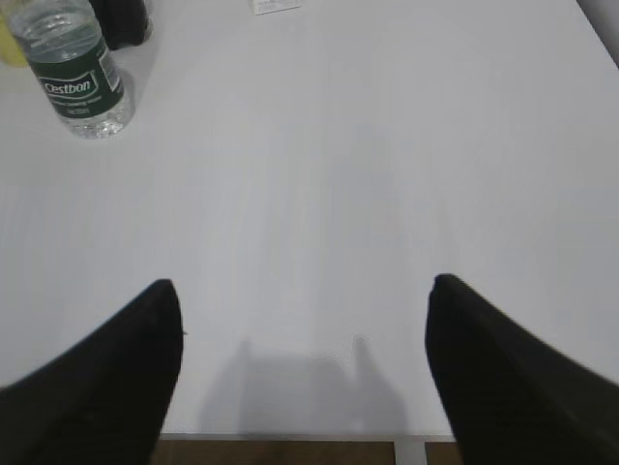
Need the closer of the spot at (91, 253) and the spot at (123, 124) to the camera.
The spot at (91, 253)
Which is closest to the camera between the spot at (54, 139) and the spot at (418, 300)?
The spot at (418, 300)
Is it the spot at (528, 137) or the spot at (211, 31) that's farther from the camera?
The spot at (211, 31)
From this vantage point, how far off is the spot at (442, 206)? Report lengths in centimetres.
33.4 cm
